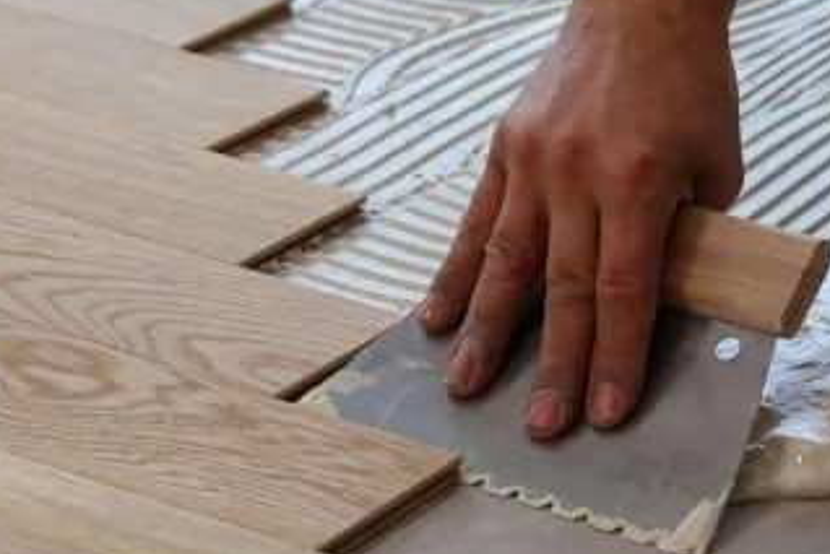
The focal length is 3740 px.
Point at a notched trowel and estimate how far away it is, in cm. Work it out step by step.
Location: (672, 412)
Edge pixels: (344, 417), (797, 329)
Size in pixels = sqrt((797 - 344)^2 + (417 - 329)^2) = 461 px
Real size ≈ 19.0 cm
Depth = focal length * real size / size in pixels = 3740 * 19.0 / 461 = 154.1 cm
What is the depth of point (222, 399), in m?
1.550
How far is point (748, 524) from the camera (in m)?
1.520
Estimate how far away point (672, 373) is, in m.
1.551
